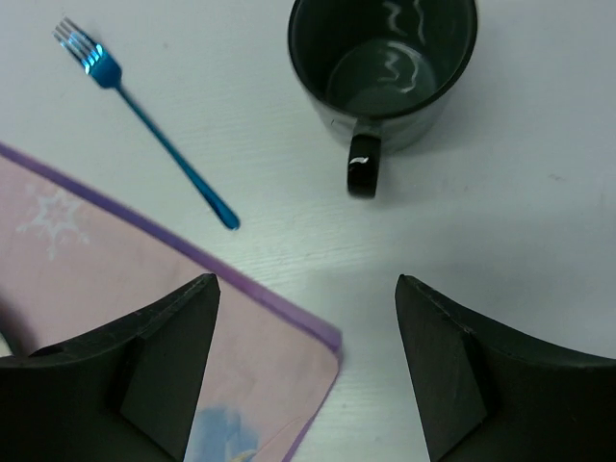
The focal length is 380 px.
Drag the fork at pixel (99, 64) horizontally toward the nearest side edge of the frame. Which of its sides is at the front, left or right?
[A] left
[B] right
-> [A] left
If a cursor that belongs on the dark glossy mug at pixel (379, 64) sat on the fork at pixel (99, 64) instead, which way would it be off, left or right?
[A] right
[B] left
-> [B] left
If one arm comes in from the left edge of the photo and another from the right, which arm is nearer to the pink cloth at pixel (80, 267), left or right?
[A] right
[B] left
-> [B] left
